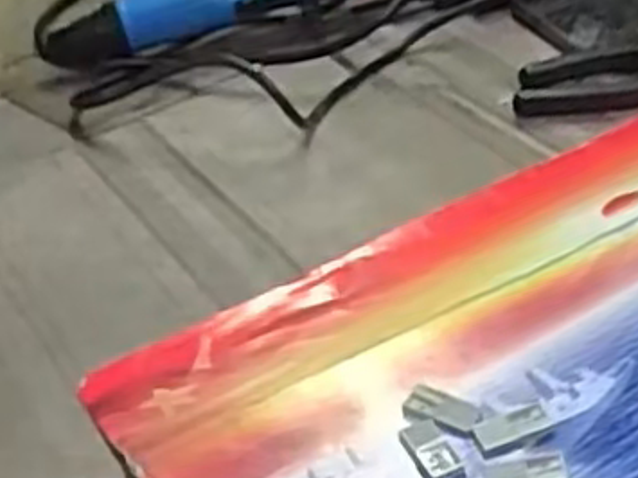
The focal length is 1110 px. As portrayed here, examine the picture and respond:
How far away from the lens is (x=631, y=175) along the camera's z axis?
53.8 centimetres

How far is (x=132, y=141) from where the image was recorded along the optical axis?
2.104ft

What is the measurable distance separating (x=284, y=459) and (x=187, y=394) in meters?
0.06

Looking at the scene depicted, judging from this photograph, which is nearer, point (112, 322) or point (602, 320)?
point (602, 320)

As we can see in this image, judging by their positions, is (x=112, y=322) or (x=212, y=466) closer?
(x=212, y=466)

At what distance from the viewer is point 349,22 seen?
0.72 metres

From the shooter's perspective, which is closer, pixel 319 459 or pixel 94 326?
pixel 319 459

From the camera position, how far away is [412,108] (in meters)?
0.61

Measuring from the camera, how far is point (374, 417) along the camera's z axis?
422mm

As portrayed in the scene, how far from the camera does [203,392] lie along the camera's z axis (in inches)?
17.71

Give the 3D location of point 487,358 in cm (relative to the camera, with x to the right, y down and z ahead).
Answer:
(6.8, 4.8, 44.2)

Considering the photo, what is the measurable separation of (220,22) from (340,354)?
340 millimetres

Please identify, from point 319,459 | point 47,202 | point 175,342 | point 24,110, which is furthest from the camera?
point 24,110

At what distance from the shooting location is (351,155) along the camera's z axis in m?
0.57

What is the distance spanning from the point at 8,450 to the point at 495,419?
189 millimetres

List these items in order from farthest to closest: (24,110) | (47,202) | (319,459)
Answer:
(24,110), (47,202), (319,459)

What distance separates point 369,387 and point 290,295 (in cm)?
7.4

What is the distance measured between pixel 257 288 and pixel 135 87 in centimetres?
22.5

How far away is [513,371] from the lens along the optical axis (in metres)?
0.43

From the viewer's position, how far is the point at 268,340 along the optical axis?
1.537 ft

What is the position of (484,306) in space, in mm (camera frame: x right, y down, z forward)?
(70, 29, 466)

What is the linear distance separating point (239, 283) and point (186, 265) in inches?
1.33

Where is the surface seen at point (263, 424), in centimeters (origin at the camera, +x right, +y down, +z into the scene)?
(-2.1, 7.2, 43.1)
